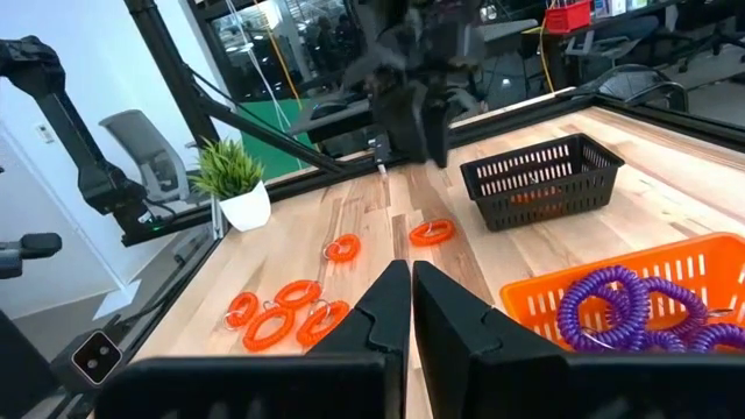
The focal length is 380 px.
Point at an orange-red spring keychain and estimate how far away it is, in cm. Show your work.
Location: (435, 232)
Edge pixels: (409, 238), (454, 227)
Apparent span = √((454 - 409)² + (238 - 227)²) = 46 px
Actual span ≈ 5.6 cm
Distance from the camera = focal length × actual span / apparent span = 380 × 5.6 / 46 = 46.3 cm
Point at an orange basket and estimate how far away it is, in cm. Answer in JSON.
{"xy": [700, 262], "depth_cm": 24.8}
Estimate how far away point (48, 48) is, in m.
0.74
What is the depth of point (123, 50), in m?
3.11
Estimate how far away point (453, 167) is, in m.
0.65
